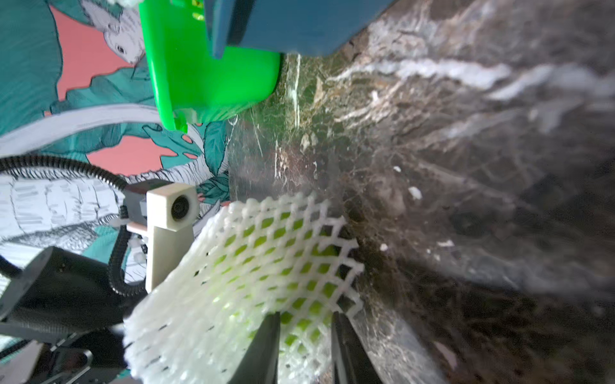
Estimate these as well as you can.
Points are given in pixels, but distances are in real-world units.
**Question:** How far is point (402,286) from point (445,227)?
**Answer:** 3.3 cm.

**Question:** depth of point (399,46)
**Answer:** 8.6 cm.

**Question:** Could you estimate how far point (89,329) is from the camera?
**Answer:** 17.2 cm.

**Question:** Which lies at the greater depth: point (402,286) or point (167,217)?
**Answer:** Point (167,217).

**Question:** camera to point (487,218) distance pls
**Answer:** 6.3 cm.

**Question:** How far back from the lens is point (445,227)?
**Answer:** 7.5 cm.

